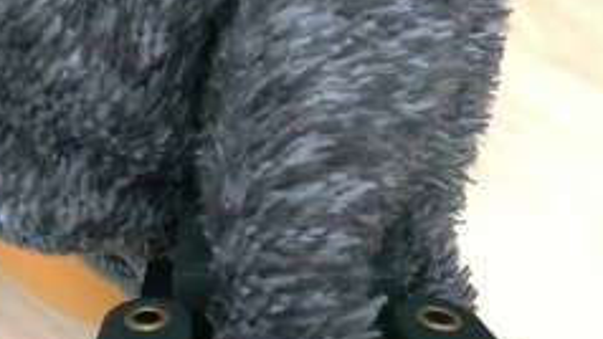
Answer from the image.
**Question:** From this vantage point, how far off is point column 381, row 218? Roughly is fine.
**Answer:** It's about 8 cm away.

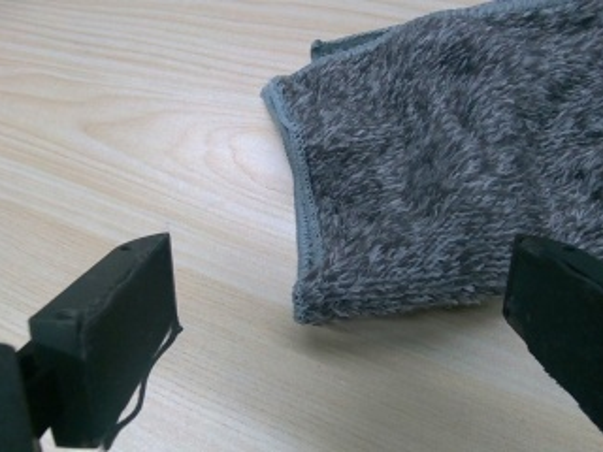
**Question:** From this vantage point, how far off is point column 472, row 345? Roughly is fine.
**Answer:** It's about 15 cm away.

